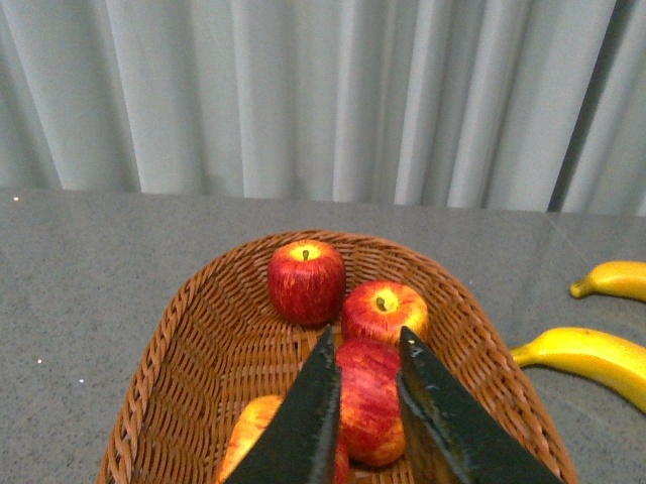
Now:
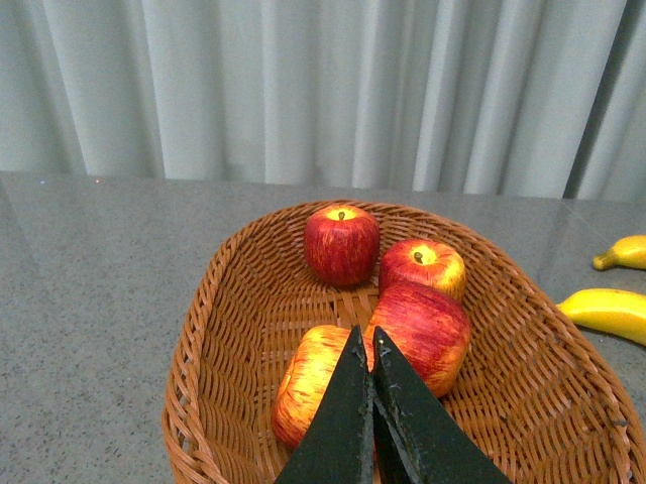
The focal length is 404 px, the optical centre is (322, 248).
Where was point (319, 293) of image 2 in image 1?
[284, 333]
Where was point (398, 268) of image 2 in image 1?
[358, 317]
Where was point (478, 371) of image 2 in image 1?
hidden
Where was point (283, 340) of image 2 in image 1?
[242, 388]
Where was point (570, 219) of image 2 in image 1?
[553, 235]
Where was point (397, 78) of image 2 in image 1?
[376, 89]
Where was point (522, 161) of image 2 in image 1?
[506, 173]
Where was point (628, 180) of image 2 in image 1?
[614, 192]
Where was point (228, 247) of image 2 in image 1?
[187, 290]
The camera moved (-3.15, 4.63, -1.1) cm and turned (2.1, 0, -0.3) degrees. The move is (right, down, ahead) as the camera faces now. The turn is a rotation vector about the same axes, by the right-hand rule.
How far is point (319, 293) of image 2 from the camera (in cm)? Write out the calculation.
In image 1: (284, 333)
Lens distortion: small
Corrected for the turn = (284, 333) rotated by (-2.1, 0, 0.3) degrees = (283, 348)
Disparity in y = 348 − 293 = 55 px
Pixels from centre = 348 − 248 = 100 px
Depth = (focal length × move down − pixels from centre × move ahead) ÷ disparity = (404 × 4.63 − 100 × (-1.1)) ÷ 55 = (1870.52 − (-110)) ÷ 55 = 1980.52 ÷ 55 = 36.0 cm
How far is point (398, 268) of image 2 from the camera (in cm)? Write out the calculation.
In image 1: (358, 317)
Lens distortion: small
Corrected for the turn = (358, 317) rotated by (-2.1, 0, 0.3) degrees = (358, 333)
Disparity in y = 333 − 268 = 65 px
Pixels from centre = 333 − 248 = 85 px
Depth = (focal length × move down − pixels from centre × move ahead) ÷ disparity = (404 × 4.63 − 85 × (-1.1)) ÷ 65 = (1870.52 − (-93.5)) ÷ 65 = 1964.02 ÷ 65 = 30.2 cm
